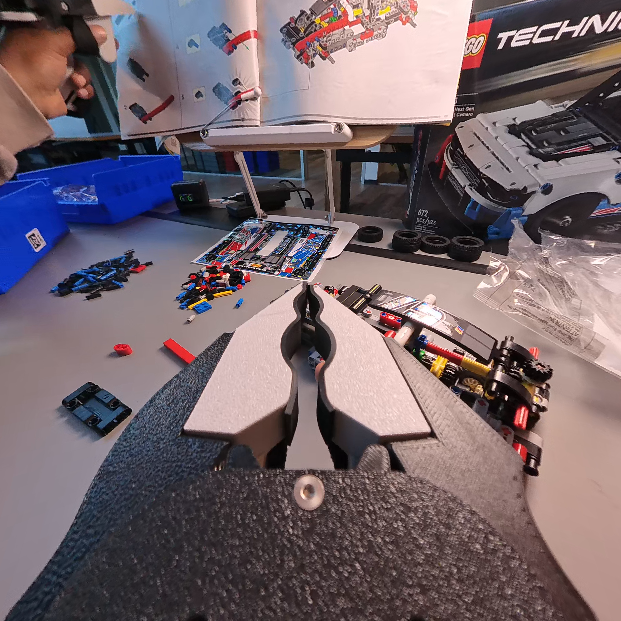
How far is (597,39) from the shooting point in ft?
0.810

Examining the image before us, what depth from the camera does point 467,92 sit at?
1.053 ft

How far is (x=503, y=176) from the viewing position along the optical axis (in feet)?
1.108

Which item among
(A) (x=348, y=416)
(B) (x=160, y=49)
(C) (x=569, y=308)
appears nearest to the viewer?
(A) (x=348, y=416)

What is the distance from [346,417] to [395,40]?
41.8 centimetres

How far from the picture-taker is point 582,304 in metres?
0.205

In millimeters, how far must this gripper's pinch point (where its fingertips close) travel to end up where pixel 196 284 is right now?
251

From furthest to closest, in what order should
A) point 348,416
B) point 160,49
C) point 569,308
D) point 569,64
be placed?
point 160,49, point 569,64, point 569,308, point 348,416

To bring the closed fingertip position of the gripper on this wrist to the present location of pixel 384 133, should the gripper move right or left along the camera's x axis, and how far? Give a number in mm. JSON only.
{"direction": "right", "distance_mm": 93}

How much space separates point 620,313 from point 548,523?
156 millimetres

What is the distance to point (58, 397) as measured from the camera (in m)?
0.221

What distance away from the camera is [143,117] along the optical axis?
39.1 centimetres

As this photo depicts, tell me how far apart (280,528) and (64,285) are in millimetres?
469

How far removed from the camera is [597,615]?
11.4 centimetres

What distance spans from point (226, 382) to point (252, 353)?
14 mm

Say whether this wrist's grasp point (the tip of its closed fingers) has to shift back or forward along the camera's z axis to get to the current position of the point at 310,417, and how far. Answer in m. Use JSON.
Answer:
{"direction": "forward", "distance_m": 0.043}

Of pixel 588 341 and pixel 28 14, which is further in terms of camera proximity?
pixel 28 14

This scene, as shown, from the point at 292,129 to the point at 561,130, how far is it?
30.4 cm

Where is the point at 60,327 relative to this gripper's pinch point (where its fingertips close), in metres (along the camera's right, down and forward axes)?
(-0.286, 0.034, 0.145)

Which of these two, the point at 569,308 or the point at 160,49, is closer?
the point at 569,308

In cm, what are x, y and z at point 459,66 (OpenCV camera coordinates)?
(16.7, -27.4, 29.3)

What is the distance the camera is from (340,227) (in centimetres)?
45.9

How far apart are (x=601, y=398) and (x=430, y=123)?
1.043 ft

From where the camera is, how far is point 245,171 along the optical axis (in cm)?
44.1

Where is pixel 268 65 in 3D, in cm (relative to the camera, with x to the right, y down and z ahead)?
(-5.3, -31.0, 33.0)

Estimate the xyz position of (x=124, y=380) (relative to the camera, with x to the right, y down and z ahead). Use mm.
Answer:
(-166, 62, 233)
